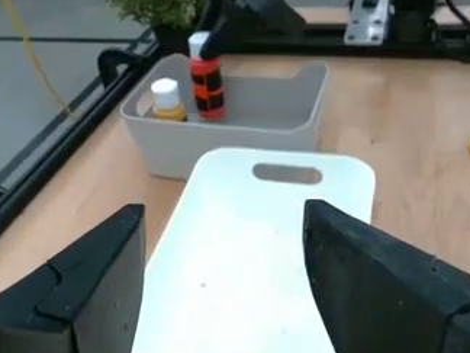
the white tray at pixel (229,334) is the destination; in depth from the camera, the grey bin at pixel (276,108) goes closer
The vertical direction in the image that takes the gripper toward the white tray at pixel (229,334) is down.
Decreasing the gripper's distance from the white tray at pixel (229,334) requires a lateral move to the right.
